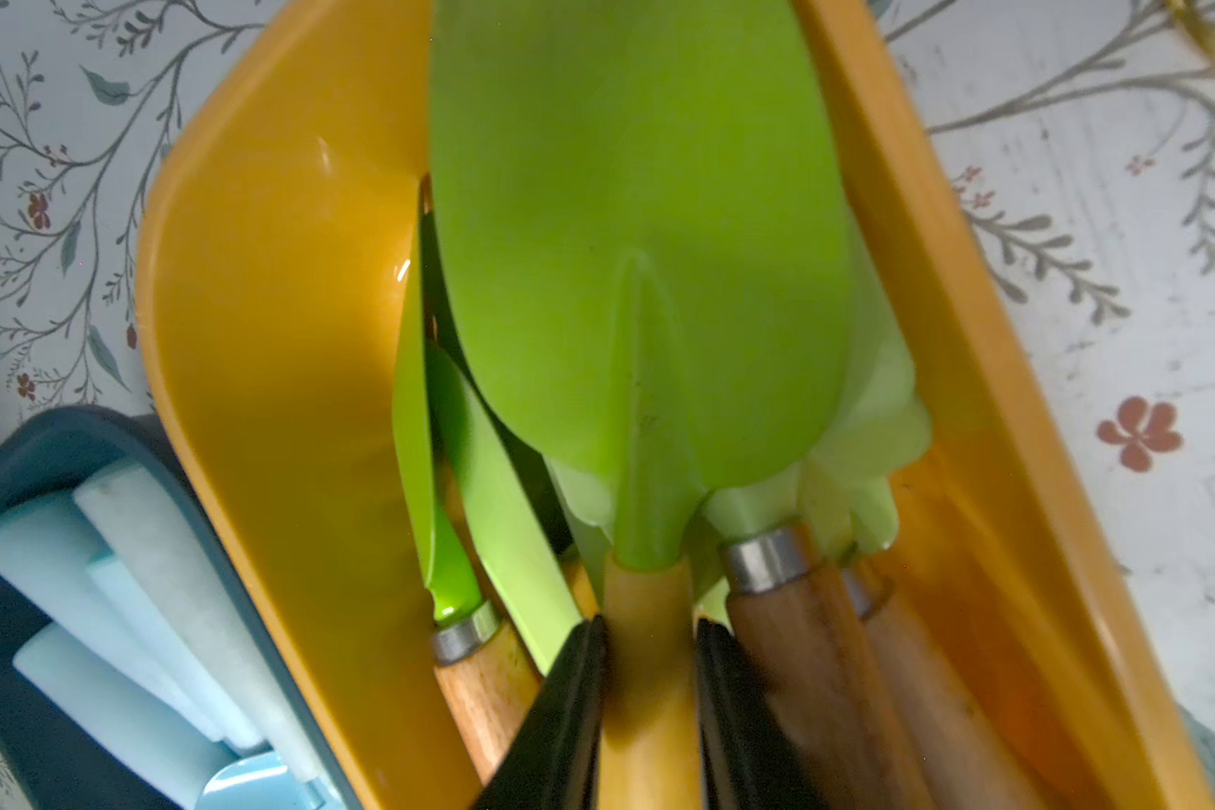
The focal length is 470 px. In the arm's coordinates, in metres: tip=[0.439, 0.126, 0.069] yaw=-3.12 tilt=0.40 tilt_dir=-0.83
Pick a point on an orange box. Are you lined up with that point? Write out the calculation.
Orange box: pixel (277, 256)
Where the gripper would land: (658, 649)
Offset right in the picture ≈ -0.105 m
Offset up in the picture ≈ 0.074 m
Picture right, in the arm's axes = (cos(yaw), sin(yaw)) = (cos(-3.12), sin(-3.12)) = (-1.000, -0.022)
Picture up, in the arm's axes = (-sin(yaw), cos(yaw)) = (0.022, -1.000)
Move = offset right × picture right + offset up × picture up = -0.105 × (-1.000, -0.022) + 0.074 × (0.022, -1.000) = (0.107, -0.072) m
Goal = tip + move = (0.439, 0.126) + (0.107, -0.072) = (0.546, 0.054) m
Distance to move = √(0.107² + (-0.072)²) = 0.129 m
Lined up (within 0.02 m)? 0.129 ≥ 0.02, so no
